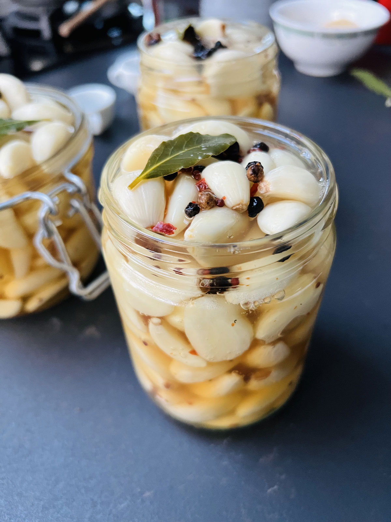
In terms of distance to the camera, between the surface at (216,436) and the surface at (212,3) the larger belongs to the surface at (212,3).
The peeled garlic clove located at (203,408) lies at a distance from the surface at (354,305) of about 4.0 inches.
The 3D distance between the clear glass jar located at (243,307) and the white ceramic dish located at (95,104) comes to 11.0 inches.
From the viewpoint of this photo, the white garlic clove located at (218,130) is 9.5 inches away.
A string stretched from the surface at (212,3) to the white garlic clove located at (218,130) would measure 12.7 inches.
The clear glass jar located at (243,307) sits 8.5 inches from the camera.
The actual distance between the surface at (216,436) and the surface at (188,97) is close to 6.4 inches.
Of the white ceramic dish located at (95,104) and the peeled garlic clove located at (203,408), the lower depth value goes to the peeled garlic clove.
